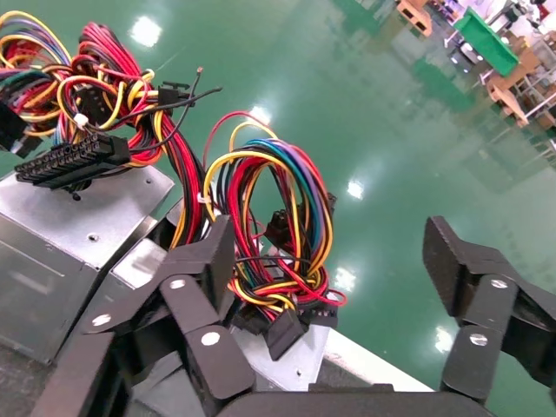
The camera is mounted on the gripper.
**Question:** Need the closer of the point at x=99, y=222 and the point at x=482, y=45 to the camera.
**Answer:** point at x=99, y=222

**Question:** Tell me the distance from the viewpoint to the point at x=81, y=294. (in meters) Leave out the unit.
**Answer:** 0.205

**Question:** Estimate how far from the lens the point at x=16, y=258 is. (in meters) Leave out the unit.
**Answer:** 0.199

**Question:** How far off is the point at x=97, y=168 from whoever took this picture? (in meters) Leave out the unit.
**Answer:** 0.190

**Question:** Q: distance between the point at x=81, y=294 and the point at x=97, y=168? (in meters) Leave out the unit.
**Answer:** 0.068

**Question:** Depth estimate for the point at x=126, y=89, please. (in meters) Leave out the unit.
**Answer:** 0.205

